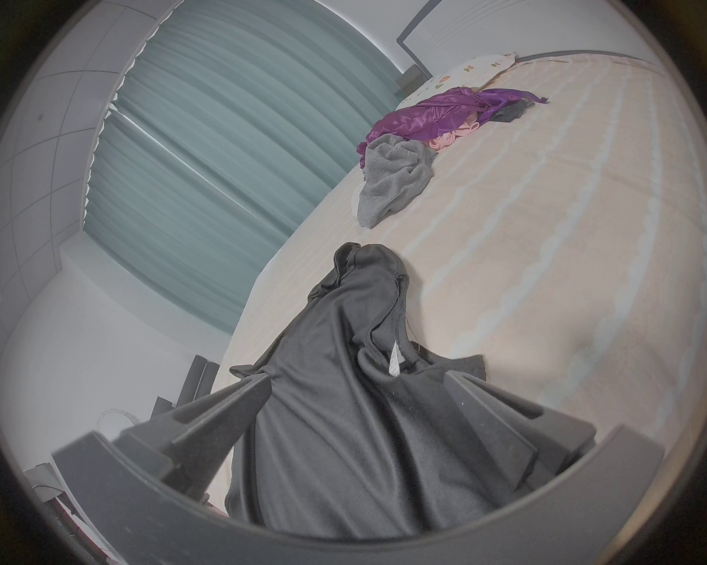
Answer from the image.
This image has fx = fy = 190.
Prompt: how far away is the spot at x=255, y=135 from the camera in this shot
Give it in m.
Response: roughly 1.107m

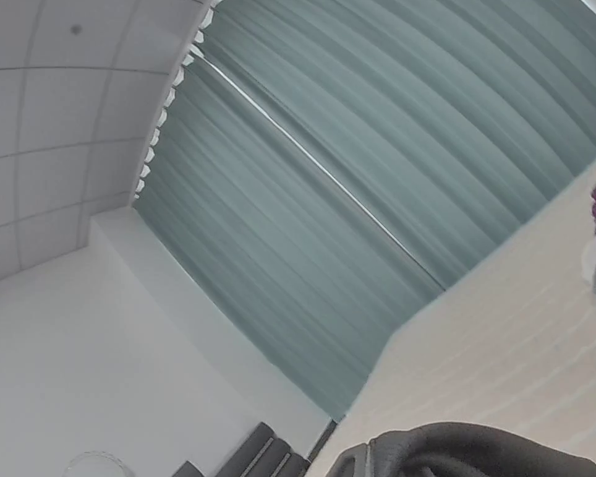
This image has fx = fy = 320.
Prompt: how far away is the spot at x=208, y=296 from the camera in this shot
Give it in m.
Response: roughly 2.909m

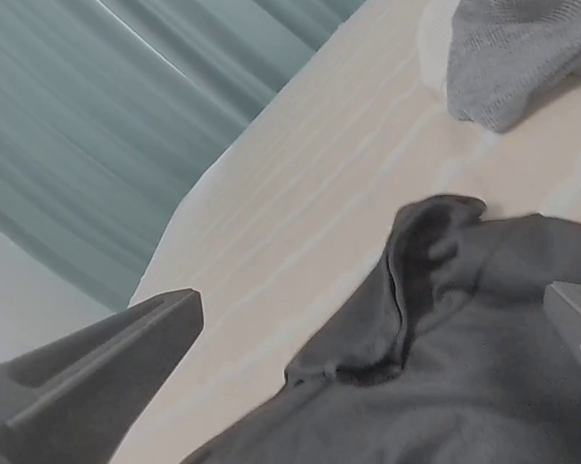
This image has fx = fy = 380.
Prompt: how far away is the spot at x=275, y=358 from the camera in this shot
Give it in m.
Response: roughly 0.285m

